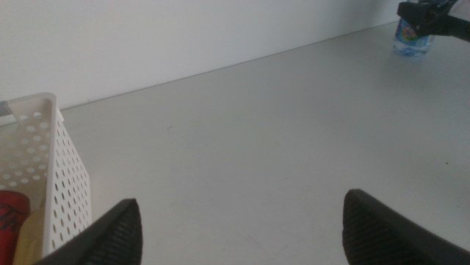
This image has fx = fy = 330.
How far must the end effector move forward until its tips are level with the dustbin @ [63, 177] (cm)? 21.7
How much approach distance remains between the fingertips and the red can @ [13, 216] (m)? 0.222
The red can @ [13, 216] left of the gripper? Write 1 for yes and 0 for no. 1
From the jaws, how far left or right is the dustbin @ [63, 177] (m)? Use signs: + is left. +0.187
